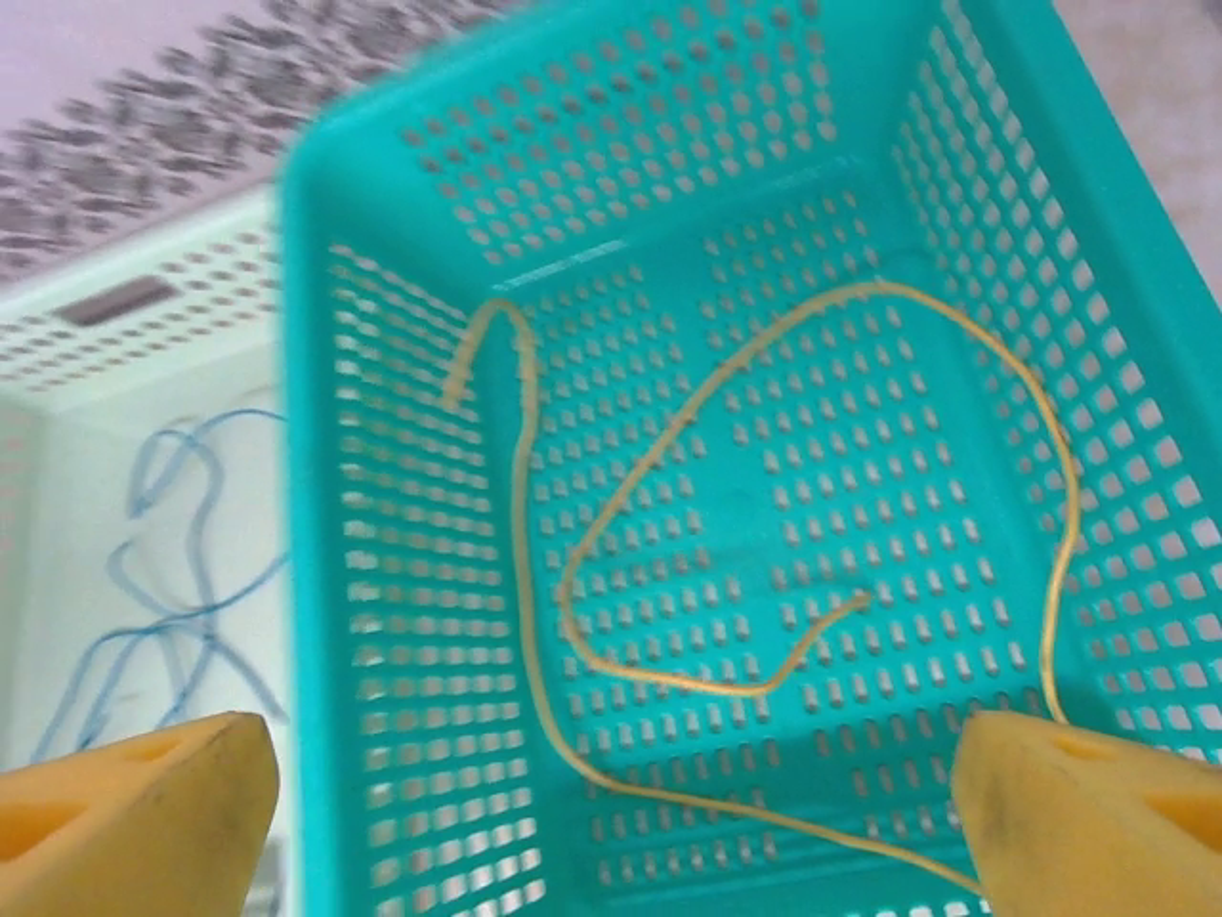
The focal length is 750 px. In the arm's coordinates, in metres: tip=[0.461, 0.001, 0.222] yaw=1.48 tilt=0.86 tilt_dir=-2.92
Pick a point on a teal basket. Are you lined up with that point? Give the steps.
Teal basket: at (655, 172)
Where the gripper would land if it went straight down: (796, 744)
Offset right in the picture ~ -0.035 m
Offset up in the picture ~ 0.231 m
Picture right, in the arm's axes = (cos(yaw), sin(yaw)) = (cos(1.48), sin(1.48)) = (0.091, 0.996)
Picture up, in the arm's axes = (-sin(yaw), cos(yaw)) = (-0.996, 0.091)
Move = offset right * picture right + offset up * picture up = -0.035 * (0.091, 0.996) + 0.231 * (-0.996, 0.091) = (-0.233, -0.014) m
Target = tip + move = (0.461, 0.001) + (-0.233, -0.014) = (0.228, -0.013) m
Length of the move = sqrt((-0.233)**2 + (-0.014)**2) = 0.233 m
Lined up (within 0.02 m)? 0.233 >= 0.02, so no
